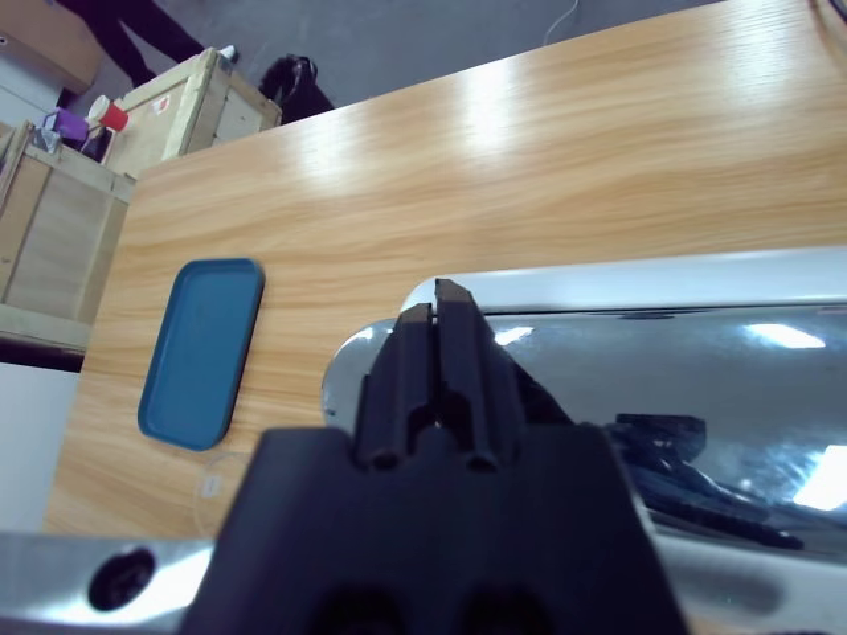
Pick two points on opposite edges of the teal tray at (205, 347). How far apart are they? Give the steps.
Actual size ≈ 22.9 cm
Opposite edges: (176, 445), (223, 260)
Apparent size = √((223 - 176)² + (445 - 260)²) = 191 px
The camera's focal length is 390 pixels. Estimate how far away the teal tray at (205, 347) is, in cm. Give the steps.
Depth = focal length × actual size / apparent size = 390 × 22.9 / 191 = 46.8 cm
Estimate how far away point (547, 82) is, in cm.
36.1
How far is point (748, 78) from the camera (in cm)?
29.1
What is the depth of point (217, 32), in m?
2.180
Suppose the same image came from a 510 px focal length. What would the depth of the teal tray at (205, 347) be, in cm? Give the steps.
Depth = focal length × actual size / apparent size = 510 × 22.9 / 191 = 61.1 cm
